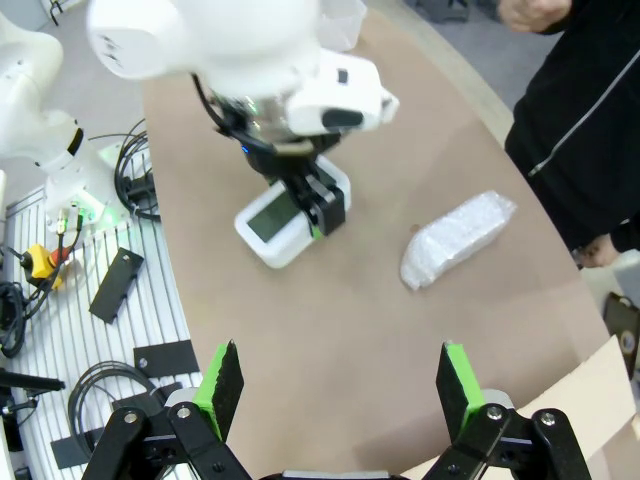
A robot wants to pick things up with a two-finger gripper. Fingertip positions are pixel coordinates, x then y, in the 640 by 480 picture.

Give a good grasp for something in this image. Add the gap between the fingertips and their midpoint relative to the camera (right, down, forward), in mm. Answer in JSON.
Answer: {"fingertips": [[436, 215], [475, 260]], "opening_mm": 83, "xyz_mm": [184, -15, 470]}

